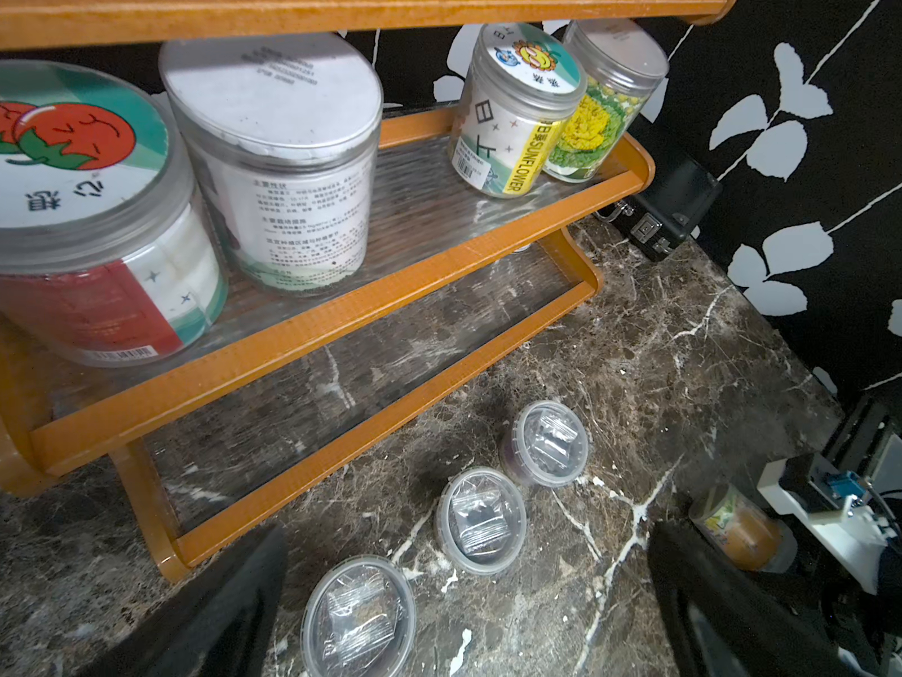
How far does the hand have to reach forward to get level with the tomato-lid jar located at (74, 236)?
about 5.7 centimetres
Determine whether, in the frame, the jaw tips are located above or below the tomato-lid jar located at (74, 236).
below
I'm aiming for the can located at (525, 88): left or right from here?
right
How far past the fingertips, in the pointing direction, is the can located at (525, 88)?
about 22.0 centimetres
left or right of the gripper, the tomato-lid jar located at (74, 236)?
left
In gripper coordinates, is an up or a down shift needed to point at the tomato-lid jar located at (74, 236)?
up
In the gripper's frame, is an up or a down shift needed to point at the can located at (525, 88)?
up
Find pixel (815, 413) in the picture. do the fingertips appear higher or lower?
lower
